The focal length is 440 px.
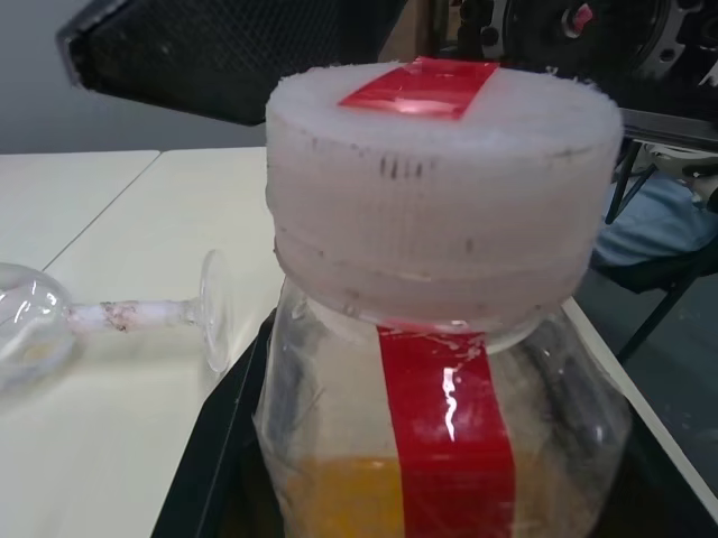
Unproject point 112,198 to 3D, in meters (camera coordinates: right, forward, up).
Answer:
(-0.250, 0.446, 0.074)

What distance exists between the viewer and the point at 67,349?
24.5 cm

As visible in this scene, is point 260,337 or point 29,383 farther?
point 29,383

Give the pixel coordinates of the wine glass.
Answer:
(67, 318)

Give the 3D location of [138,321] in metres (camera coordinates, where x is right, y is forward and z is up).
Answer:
(-0.117, 0.233, -0.026)

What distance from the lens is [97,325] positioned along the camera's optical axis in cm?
23.1

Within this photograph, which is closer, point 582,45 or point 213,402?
point 213,402

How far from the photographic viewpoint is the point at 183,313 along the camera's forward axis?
0.238m

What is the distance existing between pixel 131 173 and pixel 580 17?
506mm

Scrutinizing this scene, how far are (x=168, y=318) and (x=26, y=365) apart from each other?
0.265 feet

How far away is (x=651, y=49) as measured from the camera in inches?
4.27

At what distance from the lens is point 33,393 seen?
238 millimetres

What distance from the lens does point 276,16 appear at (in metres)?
0.063

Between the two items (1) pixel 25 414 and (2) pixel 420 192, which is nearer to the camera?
(2) pixel 420 192

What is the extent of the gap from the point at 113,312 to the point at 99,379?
4.7 centimetres

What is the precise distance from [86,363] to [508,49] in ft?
0.879

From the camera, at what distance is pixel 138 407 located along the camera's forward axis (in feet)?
0.765

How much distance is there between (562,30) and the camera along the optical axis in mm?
114
